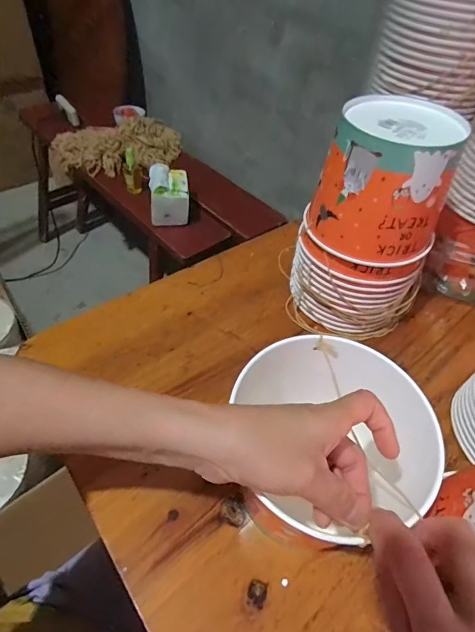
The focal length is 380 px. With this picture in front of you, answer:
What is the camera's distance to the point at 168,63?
4.578ft

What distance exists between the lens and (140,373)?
0.470 meters

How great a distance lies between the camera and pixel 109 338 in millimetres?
495

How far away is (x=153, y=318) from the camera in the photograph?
0.522m

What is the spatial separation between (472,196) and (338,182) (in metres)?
0.203

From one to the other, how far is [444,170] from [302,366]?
0.801 feet

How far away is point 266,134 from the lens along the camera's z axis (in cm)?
120.1

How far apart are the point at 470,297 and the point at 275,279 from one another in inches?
11.66

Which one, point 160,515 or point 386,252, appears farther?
point 386,252

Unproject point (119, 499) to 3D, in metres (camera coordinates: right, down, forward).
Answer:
(-0.115, 0.180, 0.375)

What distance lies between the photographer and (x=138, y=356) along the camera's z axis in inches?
19.08

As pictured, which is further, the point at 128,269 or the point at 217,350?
the point at 128,269

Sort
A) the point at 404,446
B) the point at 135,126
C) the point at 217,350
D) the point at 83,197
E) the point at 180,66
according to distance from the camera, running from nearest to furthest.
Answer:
the point at 404,446 → the point at 217,350 → the point at 135,126 → the point at 180,66 → the point at 83,197

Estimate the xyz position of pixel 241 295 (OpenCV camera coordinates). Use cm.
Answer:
(0.6, -3.0, 57.0)

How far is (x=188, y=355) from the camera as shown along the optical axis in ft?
1.596

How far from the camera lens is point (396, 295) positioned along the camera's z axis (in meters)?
0.502

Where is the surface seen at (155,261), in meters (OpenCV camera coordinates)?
(-0.224, -0.148, 1.048)

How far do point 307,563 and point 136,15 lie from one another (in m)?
1.688

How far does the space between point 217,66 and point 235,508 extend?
4.351ft

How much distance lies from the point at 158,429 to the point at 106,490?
196 mm

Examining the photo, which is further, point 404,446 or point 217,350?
point 217,350

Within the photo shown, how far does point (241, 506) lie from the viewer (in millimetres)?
376

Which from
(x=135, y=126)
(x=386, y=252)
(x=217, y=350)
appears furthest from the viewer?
(x=135, y=126)
